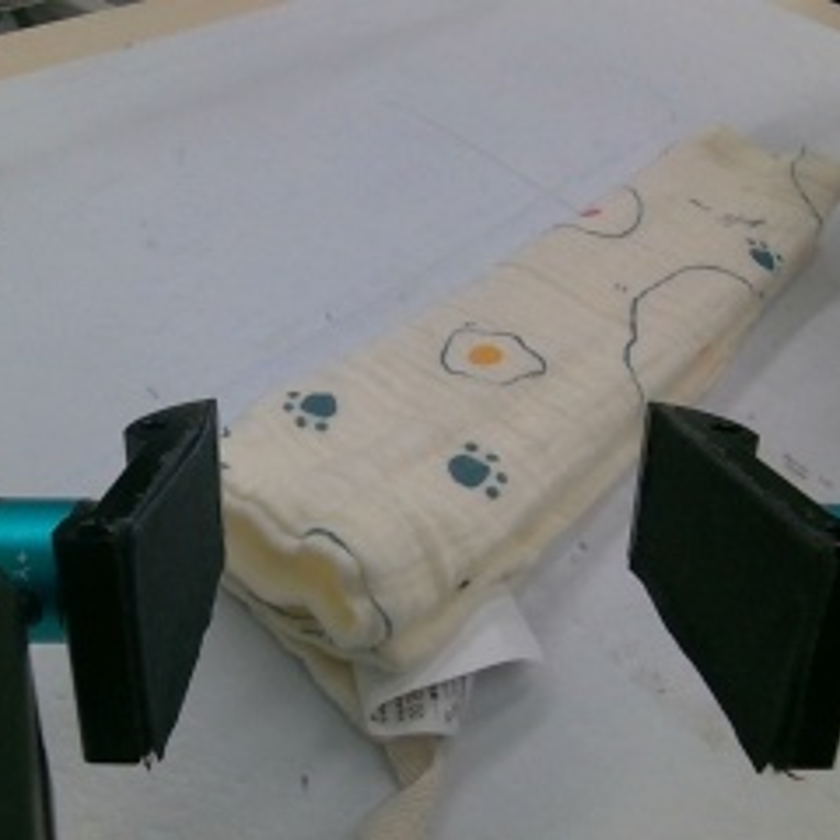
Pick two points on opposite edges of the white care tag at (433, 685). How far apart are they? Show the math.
Actual size ≈ 4.2 cm
Edge pixels: (366, 719), (529, 638)
Apparent size = √((529 - 366)² + (719 - 638)²) = 182 px
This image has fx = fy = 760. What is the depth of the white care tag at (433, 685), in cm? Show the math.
Distance = focal length · actual size / apparent size = 760 · 4.2 / 182 = 17.5 cm
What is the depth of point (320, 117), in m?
0.345
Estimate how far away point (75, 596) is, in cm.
7.1
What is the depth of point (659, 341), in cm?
23.1
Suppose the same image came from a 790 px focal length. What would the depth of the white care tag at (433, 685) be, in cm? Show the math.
Distance = focal length · actual size / apparent size = 790 · 4.2 / 182 = 18.2 cm
